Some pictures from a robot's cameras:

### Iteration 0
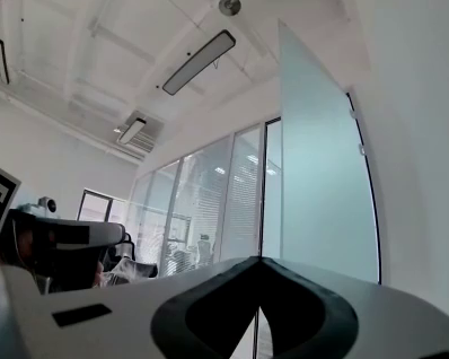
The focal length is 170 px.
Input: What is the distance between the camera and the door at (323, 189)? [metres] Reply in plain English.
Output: Around 0.49 m.

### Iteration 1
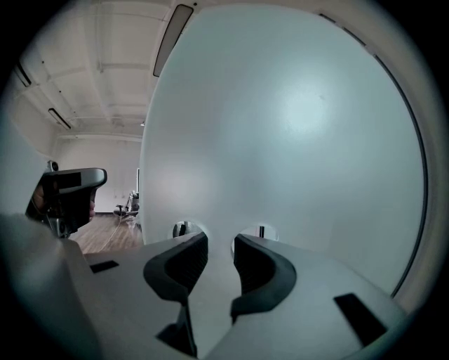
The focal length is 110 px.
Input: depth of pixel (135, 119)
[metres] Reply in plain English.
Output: Roughly 2.98 m from the viewpoint.
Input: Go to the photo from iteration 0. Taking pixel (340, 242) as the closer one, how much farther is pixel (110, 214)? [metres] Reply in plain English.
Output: It's 3.92 m deeper.
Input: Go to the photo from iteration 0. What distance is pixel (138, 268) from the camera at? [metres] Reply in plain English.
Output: Its depth is about 1.39 m.
